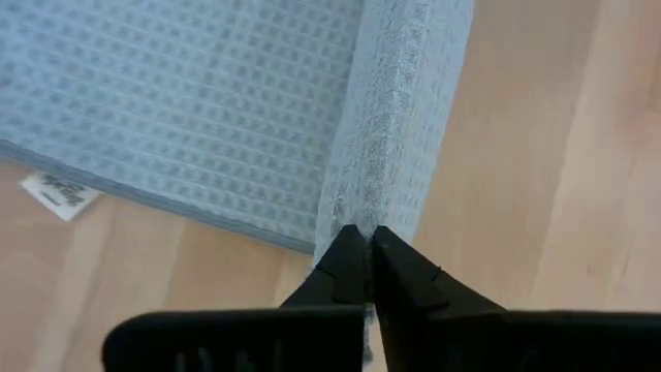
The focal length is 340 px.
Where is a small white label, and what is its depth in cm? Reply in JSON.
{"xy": [65, 196], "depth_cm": 14.6}
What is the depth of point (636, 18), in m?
0.202
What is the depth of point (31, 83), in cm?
14.1
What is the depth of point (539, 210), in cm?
19.0
